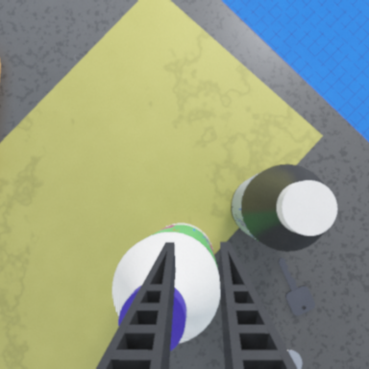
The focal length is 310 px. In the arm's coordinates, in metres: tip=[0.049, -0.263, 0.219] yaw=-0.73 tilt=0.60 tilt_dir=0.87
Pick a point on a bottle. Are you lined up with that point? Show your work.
Bottle: at (189, 279)
Where the gripper would land if lowered vertically: (200, 225)
Error right in the image ~ -0.005 m
Error up in the image ~ -0.020 m
Image right, in the arm's axes = (cos(yaw), sin(yaw)) = (cos(-0.73), sin(-0.73)) = (0.745, -0.667)
Image up, in the arm's axes = (-sin(yaw), cos(yaw)) = (0.667, 0.745)
Move = error right * image right + error up * image up = -0.005 * (0.745, -0.667) + (-0.020) * (0.667, 0.745) = (-0.017, -0.012) m
New position = tip + move = (0.049, -0.263) + (-0.017, -0.012) = (0.032, -0.275) m
Length of the move = sqrt((-0.017)**2 + (-0.012)**2) = 0.021 m
Lined up (within 0.02 m)? 0.021 >= 0.02, so no
